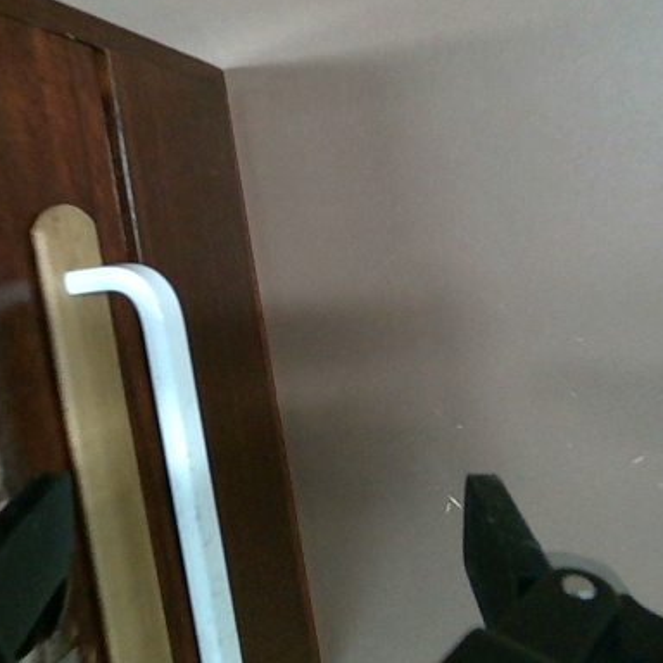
> Give me the fingertip distance to the white U-shaped handle. Report lengths in cm. Just the number.
7.0
